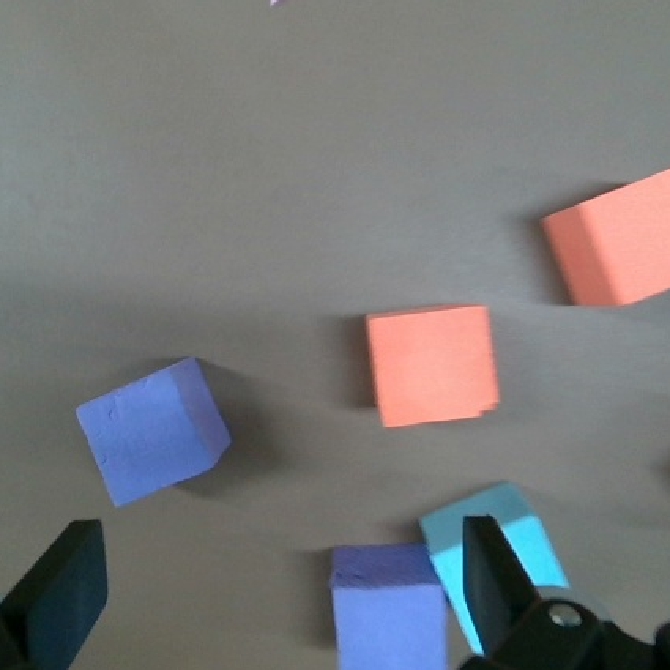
three-part end effector move to the orange block seen at (642, 238): Right by 17.8 centimetres, then up by 7.5 centimetres, then forward by 16.1 centimetres.
the purple block seen at (155, 431) left/right from fingers: Left by 7.9 centimetres.
the light blue block seen at (502, 502) horizontal side vs hand: Right.
